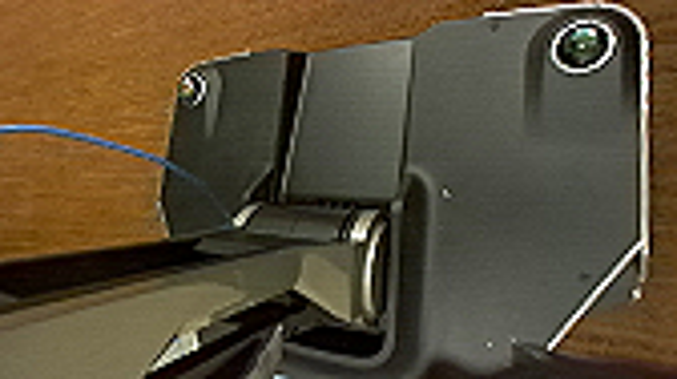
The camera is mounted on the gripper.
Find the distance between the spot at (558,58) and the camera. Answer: 15.0 inches
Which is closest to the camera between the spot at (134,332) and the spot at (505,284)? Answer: the spot at (134,332)
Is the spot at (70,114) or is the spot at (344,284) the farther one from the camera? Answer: the spot at (70,114)
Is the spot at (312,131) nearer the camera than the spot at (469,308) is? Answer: nope
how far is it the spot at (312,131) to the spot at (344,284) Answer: 10.6 inches
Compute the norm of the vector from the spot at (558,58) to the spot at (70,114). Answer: 49.8 inches
